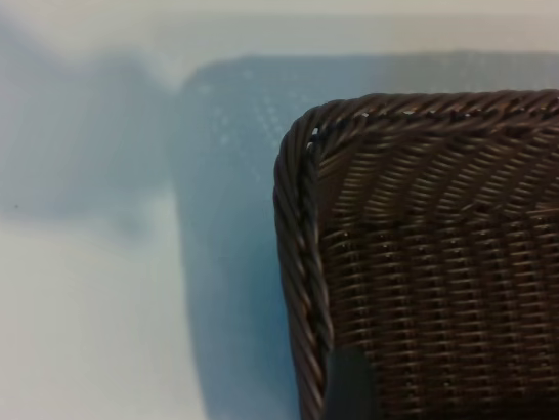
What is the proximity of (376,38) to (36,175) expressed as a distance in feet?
0.782

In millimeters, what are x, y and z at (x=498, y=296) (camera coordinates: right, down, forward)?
(135, 53, 332)

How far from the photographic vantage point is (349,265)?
0.312m

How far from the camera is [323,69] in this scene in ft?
1.160

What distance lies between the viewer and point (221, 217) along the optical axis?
31.3 cm

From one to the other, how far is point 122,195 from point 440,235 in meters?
0.192

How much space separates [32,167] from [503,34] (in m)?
0.339

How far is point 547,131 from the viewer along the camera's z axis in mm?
279

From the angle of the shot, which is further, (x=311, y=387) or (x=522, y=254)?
(x=522, y=254)

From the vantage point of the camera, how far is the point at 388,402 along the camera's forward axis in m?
0.303

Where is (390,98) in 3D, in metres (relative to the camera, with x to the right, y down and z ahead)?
(0.050, -0.050, 0.241)

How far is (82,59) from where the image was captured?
309 millimetres

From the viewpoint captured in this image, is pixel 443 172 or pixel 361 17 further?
pixel 361 17

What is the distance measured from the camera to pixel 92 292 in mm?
284

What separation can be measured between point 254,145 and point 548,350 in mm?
220

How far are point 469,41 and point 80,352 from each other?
33.2 centimetres

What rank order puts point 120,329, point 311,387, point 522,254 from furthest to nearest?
point 522,254, point 120,329, point 311,387

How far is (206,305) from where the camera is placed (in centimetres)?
29.9

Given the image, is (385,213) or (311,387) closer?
(311,387)

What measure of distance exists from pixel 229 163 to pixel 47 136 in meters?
0.104

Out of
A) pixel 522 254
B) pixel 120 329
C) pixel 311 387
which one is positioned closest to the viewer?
pixel 311 387

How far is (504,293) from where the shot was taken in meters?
0.334

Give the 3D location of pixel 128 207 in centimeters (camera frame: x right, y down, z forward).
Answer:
(-8.5, -0.1, 29.8)
